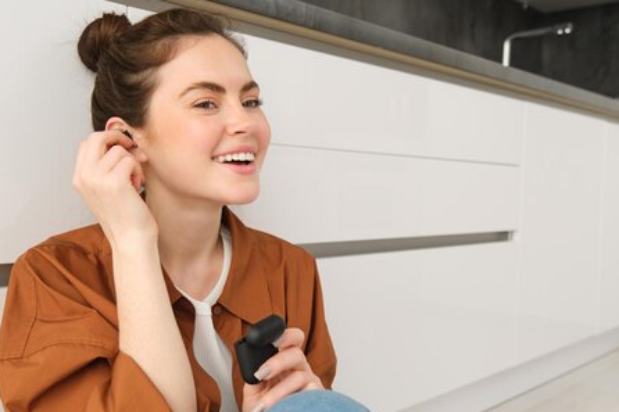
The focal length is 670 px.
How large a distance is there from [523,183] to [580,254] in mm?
489

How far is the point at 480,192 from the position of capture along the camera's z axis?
1784 millimetres

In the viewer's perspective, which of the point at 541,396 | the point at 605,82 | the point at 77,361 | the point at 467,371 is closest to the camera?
the point at 77,361

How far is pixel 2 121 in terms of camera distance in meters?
0.84

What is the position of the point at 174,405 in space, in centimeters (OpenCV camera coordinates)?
(-14, 21, 68)

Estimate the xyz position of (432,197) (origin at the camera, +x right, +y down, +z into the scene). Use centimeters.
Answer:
(29, -2, 160)

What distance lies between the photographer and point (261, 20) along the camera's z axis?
3.82 ft

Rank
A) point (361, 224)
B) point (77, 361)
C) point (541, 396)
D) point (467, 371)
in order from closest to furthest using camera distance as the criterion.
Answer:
point (77, 361) < point (361, 224) < point (467, 371) < point (541, 396)

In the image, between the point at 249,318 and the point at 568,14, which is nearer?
the point at 249,318

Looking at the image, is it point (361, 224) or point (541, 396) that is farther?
point (541, 396)

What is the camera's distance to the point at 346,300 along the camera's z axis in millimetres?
1377

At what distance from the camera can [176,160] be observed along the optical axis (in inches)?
32.8

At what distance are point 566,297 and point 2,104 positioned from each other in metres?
1.90

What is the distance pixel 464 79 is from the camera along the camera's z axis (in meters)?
1.72

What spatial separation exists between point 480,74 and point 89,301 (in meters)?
1.23

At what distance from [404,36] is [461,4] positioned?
144 cm

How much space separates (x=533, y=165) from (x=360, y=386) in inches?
36.7

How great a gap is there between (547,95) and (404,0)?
0.71 metres

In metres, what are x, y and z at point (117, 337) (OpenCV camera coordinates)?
(-0.21, 0.14, 0.70)

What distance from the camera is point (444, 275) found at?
1.66m

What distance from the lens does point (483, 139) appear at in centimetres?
177

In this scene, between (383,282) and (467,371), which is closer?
(383,282)

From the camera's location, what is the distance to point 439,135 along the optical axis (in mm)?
1603
